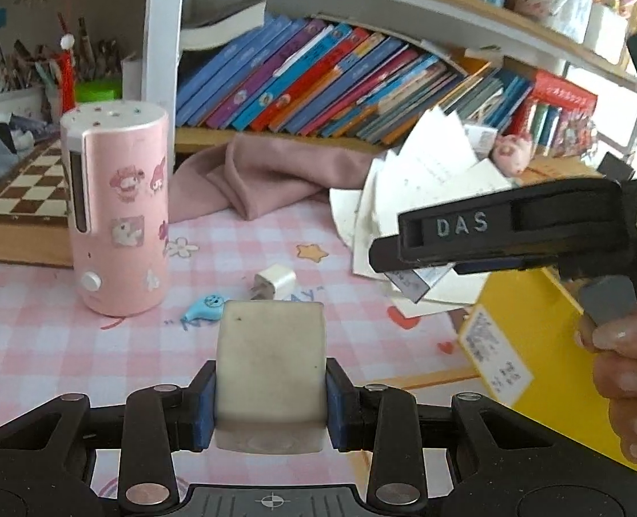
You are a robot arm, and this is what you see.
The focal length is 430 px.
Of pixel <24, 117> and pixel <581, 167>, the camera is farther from pixel <581, 167>.
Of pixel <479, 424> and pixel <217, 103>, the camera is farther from pixel <217, 103>.
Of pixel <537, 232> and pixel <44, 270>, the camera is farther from pixel <44, 270>.
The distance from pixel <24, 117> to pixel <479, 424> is 75.8 cm.
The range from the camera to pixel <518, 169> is 69.0 cm.
